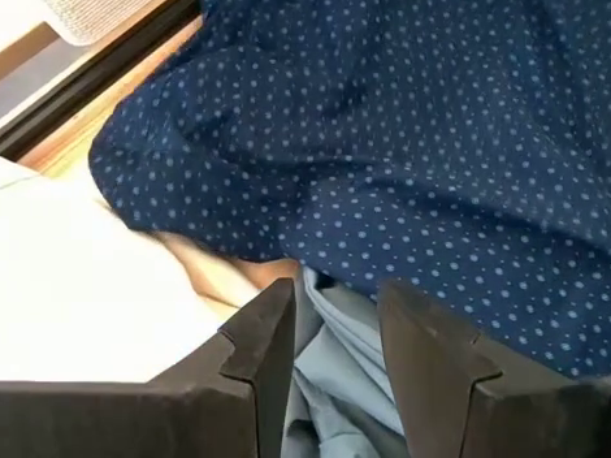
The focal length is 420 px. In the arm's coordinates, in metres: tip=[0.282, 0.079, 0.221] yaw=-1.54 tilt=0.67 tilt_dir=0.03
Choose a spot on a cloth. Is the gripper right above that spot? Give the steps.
Cloth: at (342, 405)
Where the gripper would land: (321, 341)
Offset right in the picture: about 0.014 m
Offset up in the picture: about -0.040 m
Picture right, in the arm's axes = (cos(yaw), sin(yaw)) = (cos(-1.54), sin(-1.54)) = (0.031, -1.000)
Picture up, in the arm's axes = (-sin(yaw), cos(yaw)) = (1.000, 0.031)
Move = offset right * picture right + offset up * picture up = 0.014 * (0.031, -1.000) + (-0.040) * (1.000, 0.031) = (-0.040, -0.015) m
Goal = tip + move = (0.282, 0.079) + (-0.040, -0.015) = (0.242, 0.064) m
Length of the move = sqrt((-0.040)^2 + (-0.015)^2) = 0.043 m
Lined up (within 0.02 m)? 0.043 >= 0.02, so no
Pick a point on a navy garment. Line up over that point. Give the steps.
Navy garment: at (446, 139)
Where the gripper would land: (321, 341)
Offset right in the picture: about 0.107 m
Offset up in the picture: about 0.164 m
Picture right, in the arm's axes = (cos(yaw), sin(yaw)) = (cos(-1.54), sin(-1.54)) = (0.031, -1.000)
Picture up, in the arm's axes = (-sin(yaw), cos(yaw)) = (1.000, 0.031)
Move = offset right * picture right + offset up * picture up = 0.107 * (0.031, -1.000) + 0.164 * (1.000, 0.031) = (0.167, -0.102) m
Goal = tip + move = (0.282, 0.079) + (0.167, -0.102) = (0.449, -0.023) m
Length of the move = sqrt(0.167^2 + (-0.102)^2) = 0.196 m
Lined up before moving (within 0.02 m)? 0.196 >= 0.02, so no
